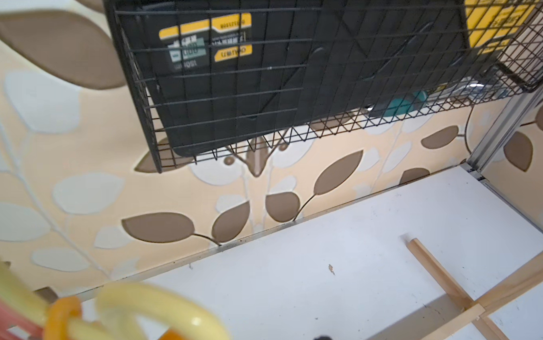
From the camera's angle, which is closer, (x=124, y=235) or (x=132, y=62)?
(x=132, y=62)

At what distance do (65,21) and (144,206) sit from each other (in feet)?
0.74

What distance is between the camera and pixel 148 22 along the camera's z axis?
0.352 feet

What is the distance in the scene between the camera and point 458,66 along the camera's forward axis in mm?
201

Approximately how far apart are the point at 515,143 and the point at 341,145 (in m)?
0.48

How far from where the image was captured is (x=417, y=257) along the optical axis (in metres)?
0.49

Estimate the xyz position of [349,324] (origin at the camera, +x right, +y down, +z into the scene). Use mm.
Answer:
(122, 228, 404)

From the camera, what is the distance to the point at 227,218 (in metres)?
0.47

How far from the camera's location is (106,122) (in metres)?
0.30

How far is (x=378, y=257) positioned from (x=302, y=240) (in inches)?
5.54

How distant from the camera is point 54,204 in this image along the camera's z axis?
1.078 ft

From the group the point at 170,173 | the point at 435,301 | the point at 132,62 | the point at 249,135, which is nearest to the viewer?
the point at 132,62

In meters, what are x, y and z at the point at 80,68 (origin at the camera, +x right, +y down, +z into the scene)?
(-0.180, -0.089, 0.261)

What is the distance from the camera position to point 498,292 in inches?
14.40

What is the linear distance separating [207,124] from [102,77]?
187mm

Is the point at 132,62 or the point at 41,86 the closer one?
the point at 132,62

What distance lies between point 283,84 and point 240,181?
0.963 feet

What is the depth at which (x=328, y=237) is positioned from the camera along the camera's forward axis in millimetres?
515

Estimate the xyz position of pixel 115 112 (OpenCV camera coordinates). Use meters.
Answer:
(-0.170, -0.057, 0.296)

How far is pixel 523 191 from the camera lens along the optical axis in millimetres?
640

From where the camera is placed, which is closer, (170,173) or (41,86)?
(41,86)

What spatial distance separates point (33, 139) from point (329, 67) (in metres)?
0.30

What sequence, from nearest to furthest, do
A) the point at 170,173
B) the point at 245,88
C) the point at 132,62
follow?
the point at 132,62 < the point at 245,88 < the point at 170,173
